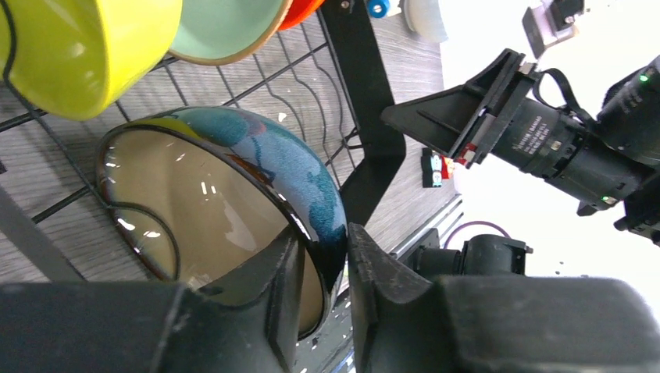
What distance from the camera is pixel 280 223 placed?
6.66 inches

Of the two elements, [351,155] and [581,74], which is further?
[581,74]

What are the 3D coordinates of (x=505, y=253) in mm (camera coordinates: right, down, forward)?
(231, 88, 441)

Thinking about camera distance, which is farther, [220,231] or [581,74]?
[581,74]

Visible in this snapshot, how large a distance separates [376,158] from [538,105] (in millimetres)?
167

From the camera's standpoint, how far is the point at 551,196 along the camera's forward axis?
675 mm

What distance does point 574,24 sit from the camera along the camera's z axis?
0.274m

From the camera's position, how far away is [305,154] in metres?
0.132

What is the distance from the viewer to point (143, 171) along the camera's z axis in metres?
0.162

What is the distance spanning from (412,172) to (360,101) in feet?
0.727

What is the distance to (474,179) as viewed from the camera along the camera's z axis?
752 mm

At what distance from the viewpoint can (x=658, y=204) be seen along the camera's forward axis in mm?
259

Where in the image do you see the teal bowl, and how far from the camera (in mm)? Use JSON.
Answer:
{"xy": [233, 155], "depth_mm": 112}

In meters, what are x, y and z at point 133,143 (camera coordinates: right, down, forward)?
(-0.087, -0.019, 0.148)

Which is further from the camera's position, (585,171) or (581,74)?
(581,74)

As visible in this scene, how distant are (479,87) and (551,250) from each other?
56.7 centimetres

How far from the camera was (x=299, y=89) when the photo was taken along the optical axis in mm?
320

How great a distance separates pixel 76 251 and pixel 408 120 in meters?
0.267
